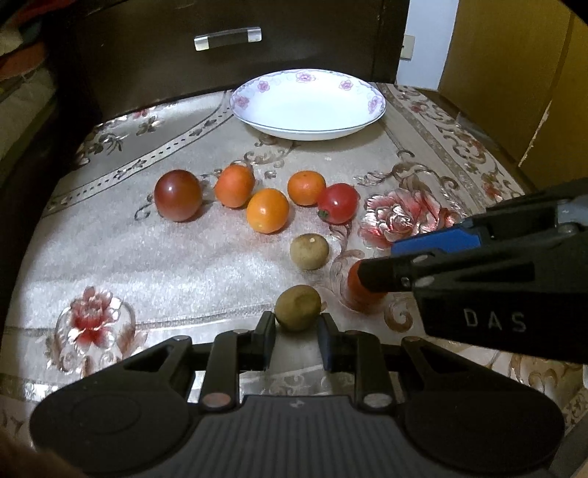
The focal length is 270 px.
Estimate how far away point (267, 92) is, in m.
0.314
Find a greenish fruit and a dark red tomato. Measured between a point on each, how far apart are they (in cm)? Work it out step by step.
Greenish fruit: at (297, 311), depth ≈ 14.8 cm
Dark red tomato: at (337, 201), depth ≈ 19.6 cm
Gap across the image ≈ 7.6 cm
Depth gap = 19.6 - 14.8 = 4.8 cm
Straight-line distance = sqrt(gap across the image^2 + depth gap^2) = sqrt(7.6^2 + 4.8^2) = 9.0 cm
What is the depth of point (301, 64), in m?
0.332
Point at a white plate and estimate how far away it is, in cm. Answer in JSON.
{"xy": [307, 105], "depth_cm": 30.8}
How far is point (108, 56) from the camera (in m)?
0.235
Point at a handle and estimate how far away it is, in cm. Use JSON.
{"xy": [239, 35], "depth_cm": 26.5}
